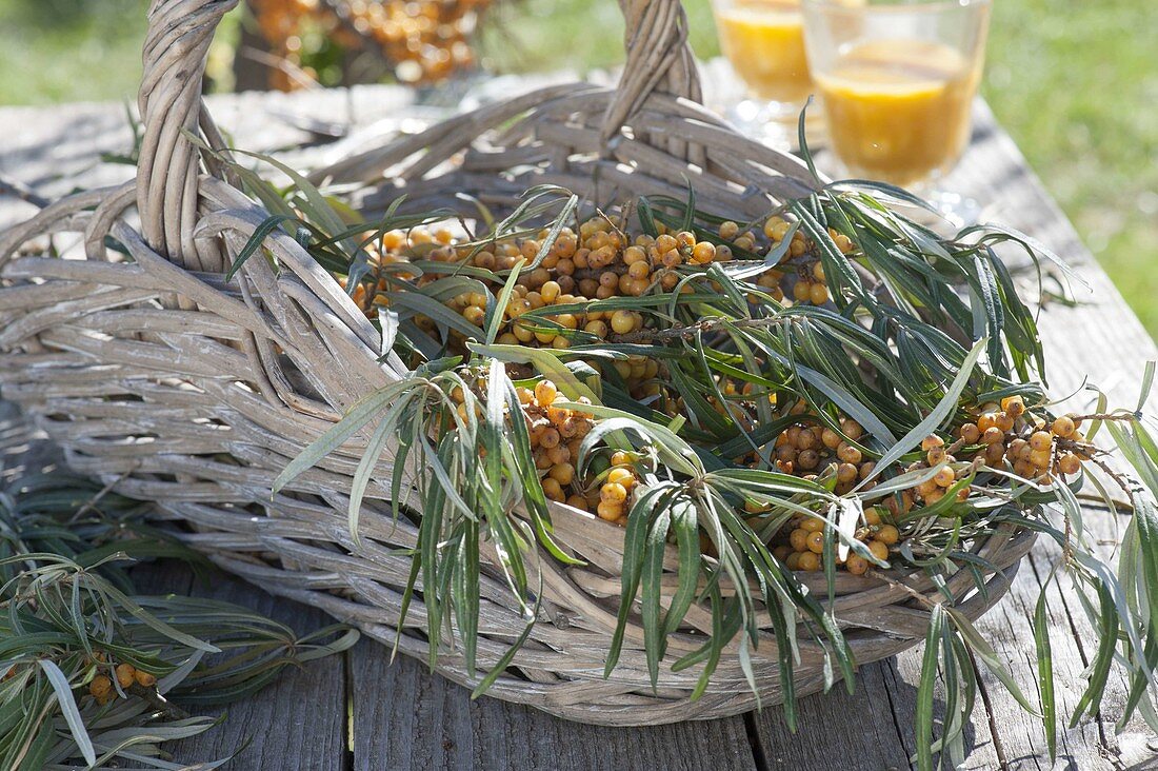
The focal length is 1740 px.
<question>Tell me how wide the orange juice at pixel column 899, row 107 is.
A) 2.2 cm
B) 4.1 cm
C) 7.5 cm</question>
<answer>C</answer>
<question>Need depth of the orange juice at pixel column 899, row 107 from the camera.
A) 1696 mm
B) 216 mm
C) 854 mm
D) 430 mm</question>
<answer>C</answer>
